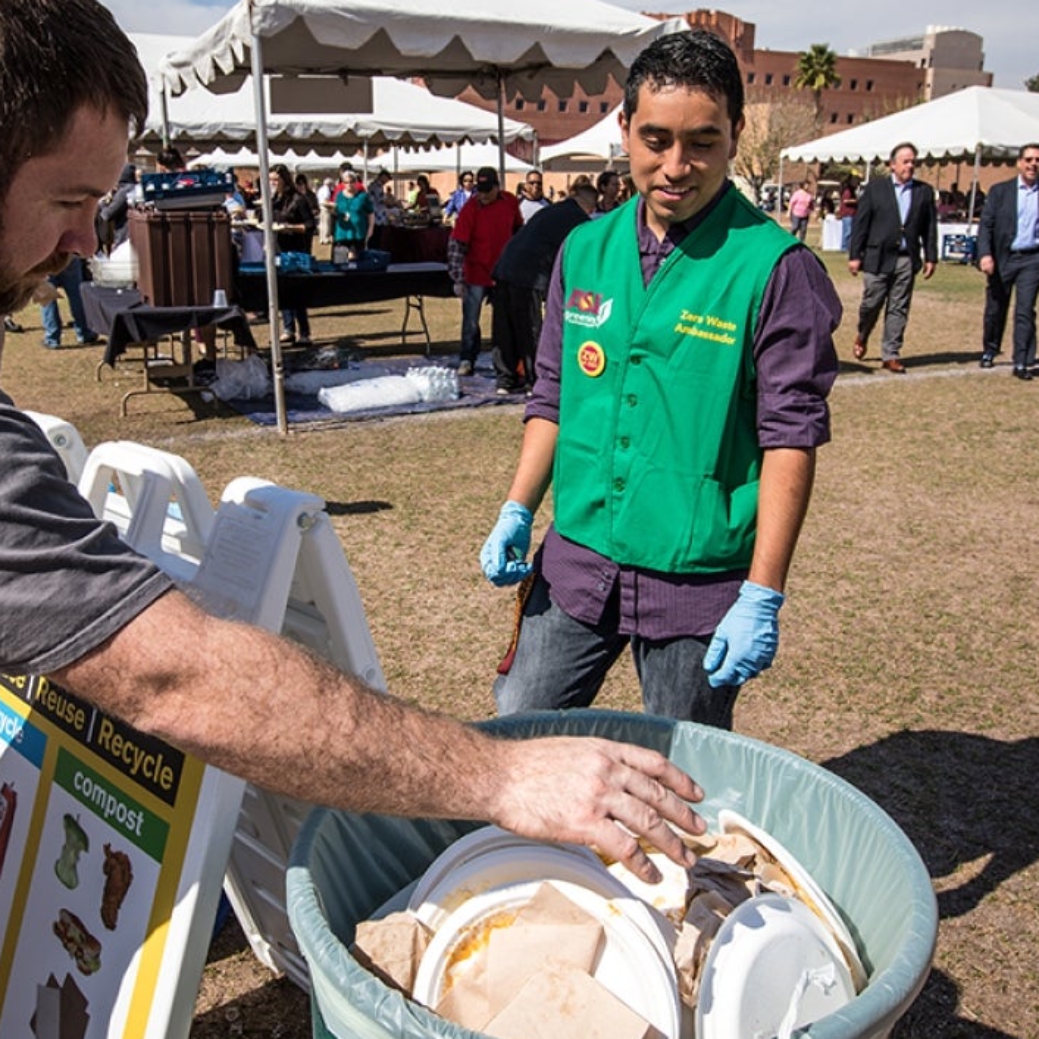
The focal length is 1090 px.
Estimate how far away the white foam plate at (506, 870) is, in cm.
142.0
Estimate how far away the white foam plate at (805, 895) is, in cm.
142.9
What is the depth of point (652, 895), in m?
1.423
